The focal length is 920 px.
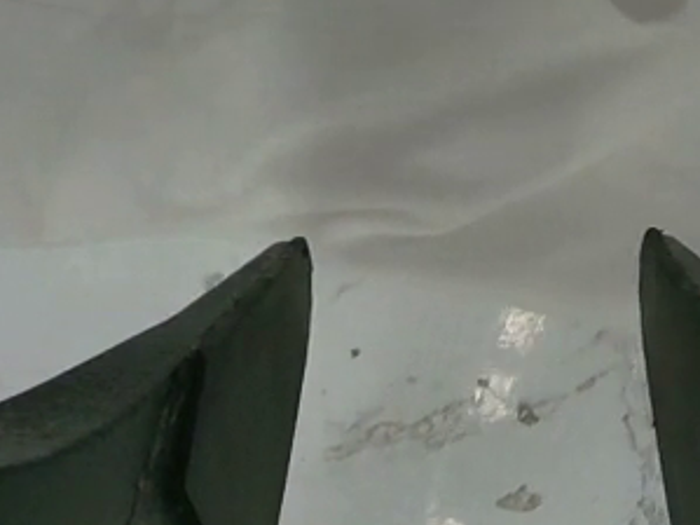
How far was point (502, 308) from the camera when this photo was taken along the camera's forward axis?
0.210 meters

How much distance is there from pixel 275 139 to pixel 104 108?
0.114ft

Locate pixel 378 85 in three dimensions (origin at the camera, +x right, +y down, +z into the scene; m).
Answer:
(0.006, -0.037, 0.189)

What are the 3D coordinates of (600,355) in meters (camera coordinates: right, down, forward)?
(0.059, 0.022, 0.214)

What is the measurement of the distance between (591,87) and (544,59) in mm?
12

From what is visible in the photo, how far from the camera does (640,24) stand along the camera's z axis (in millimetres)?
180

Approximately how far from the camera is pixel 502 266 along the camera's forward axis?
0.674 ft

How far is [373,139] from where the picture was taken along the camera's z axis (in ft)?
0.636

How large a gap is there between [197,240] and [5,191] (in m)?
0.040

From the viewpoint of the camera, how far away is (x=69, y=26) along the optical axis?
18.7 centimetres

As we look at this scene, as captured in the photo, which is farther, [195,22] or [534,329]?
[534,329]

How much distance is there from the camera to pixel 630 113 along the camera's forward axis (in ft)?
0.619

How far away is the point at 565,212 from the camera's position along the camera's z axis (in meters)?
0.199

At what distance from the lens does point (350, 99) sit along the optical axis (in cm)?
19.0

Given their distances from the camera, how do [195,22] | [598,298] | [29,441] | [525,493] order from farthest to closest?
[525,493], [598,298], [195,22], [29,441]

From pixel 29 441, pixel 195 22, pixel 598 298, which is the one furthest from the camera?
pixel 598 298

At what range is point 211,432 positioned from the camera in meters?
0.100

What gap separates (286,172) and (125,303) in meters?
0.047

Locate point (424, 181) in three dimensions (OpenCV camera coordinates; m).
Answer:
(0.016, -0.017, 0.197)

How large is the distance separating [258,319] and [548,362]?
11.3cm

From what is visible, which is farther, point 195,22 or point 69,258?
point 69,258

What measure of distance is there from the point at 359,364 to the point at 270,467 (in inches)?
3.55

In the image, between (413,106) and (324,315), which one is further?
(324,315)
